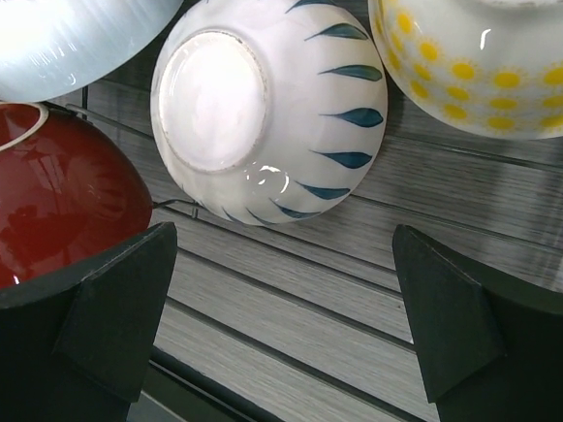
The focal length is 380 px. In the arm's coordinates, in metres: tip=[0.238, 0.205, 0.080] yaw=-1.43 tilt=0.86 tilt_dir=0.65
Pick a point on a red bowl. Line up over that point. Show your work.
Red bowl: at (62, 196)
Spot straight below the gripper: (346, 205)
Error right in the picture: about -0.088 m
Error up in the picture: about 0.012 m
Picture right, in the arm's axes = (cos(yaw), sin(yaw)) = (cos(-1.43), sin(-1.43)) = (0.140, -0.990)
Picture up, in the arm's axes = (-sin(yaw), cos(yaw)) = (0.990, 0.140)
Move = error right * picture right + error up * picture up = -0.088 * (0.140, -0.990) + 0.012 * (0.990, 0.140) = (0.000, 0.089) m
Target = tip + move = (0.238, 0.205) + (0.000, 0.089) = (0.238, 0.294) m
Distance to move = sqrt(0.000^2 + 0.089^2) = 0.089 m
Lined up before moving (within 0.02 m)? 0.089 >= 0.02, so no
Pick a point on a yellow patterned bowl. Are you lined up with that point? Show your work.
Yellow patterned bowl: at (486, 39)
Spot straight below the gripper: (346, 205)
Error right in the picture: about 0.067 m
Error up in the picture: about 0.067 m
Picture right, in the arm's axes = (cos(yaw), sin(yaw)) = (cos(-1.43), sin(-1.43)) = (0.140, -0.990)
Picture up, in the arm's axes = (-sin(yaw), cos(yaw)) = (0.990, 0.140)
Move = error right * picture right + error up * picture up = 0.067 * (0.140, -0.990) + 0.067 * (0.990, 0.140) = (0.076, -0.057) m
Target = tip + move = (0.238, 0.205) + (0.076, -0.057) = (0.314, 0.148) m
Distance to move = sqrt(0.076^2 + (-0.057)^2) = 0.095 m
Lined up (within 0.02 m)? 0.095 >= 0.02, so no
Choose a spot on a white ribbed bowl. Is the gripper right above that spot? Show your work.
White ribbed bowl: at (51, 39)
Spot straight below the gripper: (346, 205)
Error right in the picture: about -0.084 m
Error up in the picture: about 0.076 m
Picture right, in the arm's axes = (cos(yaw), sin(yaw)) = (cos(-1.43), sin(-1.43)) = (0.140, -0.990)
Picture up, in the arm's axes = (-sin(yaw), cos(yaw)) = (0.990, 0.140)
Move = error right * picture right + error up * picture up = -0.084 * (0.140, -0.990) + 0.076 * (0.990, 0.140) = (0.063, 0.094) m
Target = tip + move = (0.238, 0.205) + (0.063, 0.094) = (0.301, 0.299) m
Distance to move = sqrt(0.063^2 + 0.094^2) = 0.113 m
Lined up (within 0.02 m)? 0.113 >= 0.02, so no
